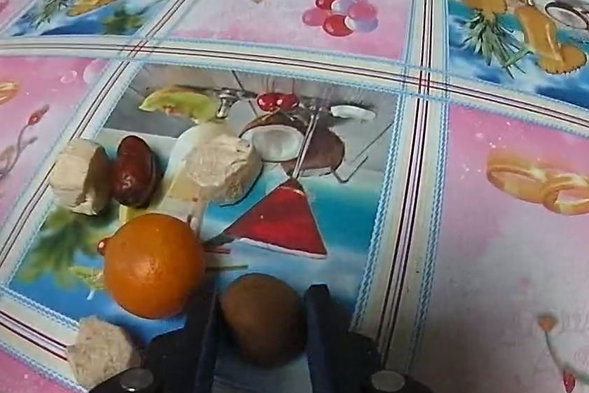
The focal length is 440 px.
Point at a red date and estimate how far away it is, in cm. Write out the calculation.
Pixel: (135, 171)
Edge pixels: (112, 167), (161, 178)
Span in the image = √((161 - 112)² + (178 - 167)²) = 50 px
True span ≈ 1.8 cm
Distance from the camera = focal length × true span / span in the image = 440 × 1.8 / 50 = 15.8 cm
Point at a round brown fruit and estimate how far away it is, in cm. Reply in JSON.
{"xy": [264, 322], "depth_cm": 10.8}
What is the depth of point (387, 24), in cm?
20.8
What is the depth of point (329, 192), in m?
0.15
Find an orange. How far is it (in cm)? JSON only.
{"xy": [155, 266], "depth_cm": 11.6}
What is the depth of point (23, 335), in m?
0.13
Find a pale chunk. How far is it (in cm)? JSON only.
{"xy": [103, 352], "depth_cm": 11.4}
